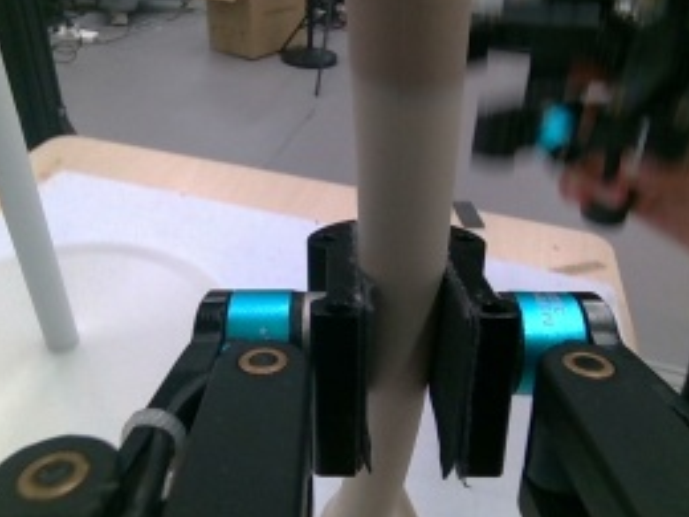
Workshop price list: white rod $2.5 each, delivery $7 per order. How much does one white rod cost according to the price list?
One white rod costs $2.5.
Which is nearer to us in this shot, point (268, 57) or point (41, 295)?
point (41, 295)
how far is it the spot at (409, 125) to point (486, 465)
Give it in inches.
1.9 inches
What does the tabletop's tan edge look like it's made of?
Light-coloured wood
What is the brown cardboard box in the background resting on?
The grey floor
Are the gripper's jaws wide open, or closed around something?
Closed around something
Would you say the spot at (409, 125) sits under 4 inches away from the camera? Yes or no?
yes
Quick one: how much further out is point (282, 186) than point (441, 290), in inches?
18.9 inches
